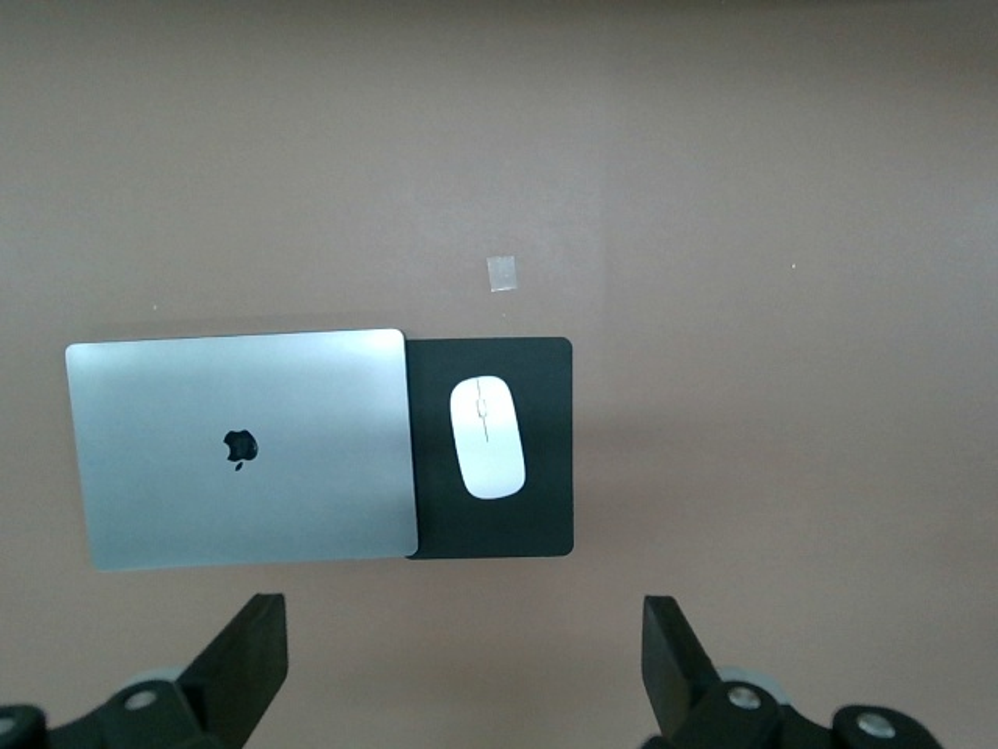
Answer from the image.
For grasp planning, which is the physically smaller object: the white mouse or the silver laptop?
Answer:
The white mouse.
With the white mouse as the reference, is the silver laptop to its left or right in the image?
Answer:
Left.
